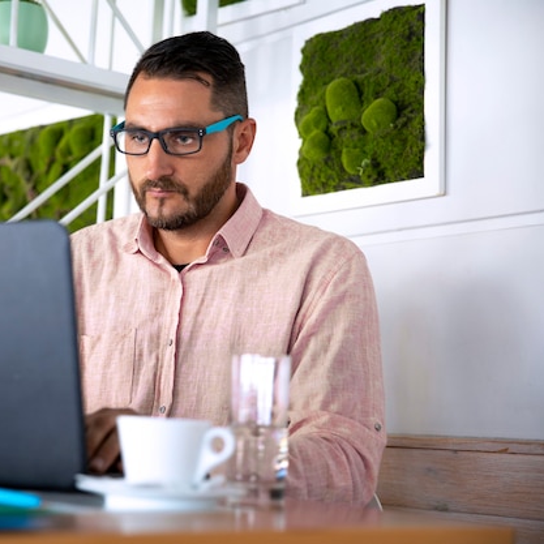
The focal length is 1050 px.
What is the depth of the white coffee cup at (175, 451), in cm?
78.6
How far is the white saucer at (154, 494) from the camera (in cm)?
73.3
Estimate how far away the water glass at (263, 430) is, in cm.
87.7
